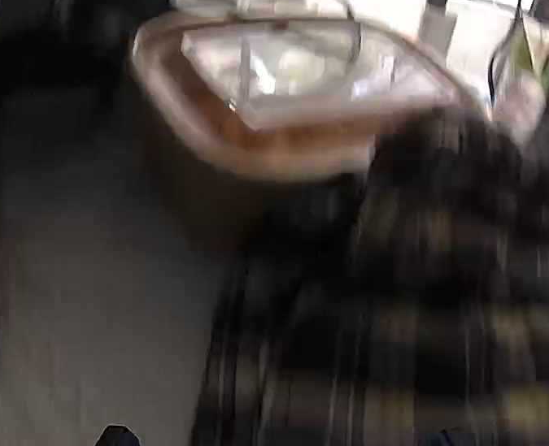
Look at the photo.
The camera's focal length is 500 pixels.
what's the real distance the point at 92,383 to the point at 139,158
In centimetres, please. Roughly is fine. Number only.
13
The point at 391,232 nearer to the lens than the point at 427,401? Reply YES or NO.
NO
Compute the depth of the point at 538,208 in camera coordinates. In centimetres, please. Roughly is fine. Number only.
22
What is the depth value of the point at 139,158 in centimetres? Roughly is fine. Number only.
25
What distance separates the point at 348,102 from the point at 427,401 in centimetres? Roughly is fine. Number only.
12
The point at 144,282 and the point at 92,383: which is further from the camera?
point at 144,282
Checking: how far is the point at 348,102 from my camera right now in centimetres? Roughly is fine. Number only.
21
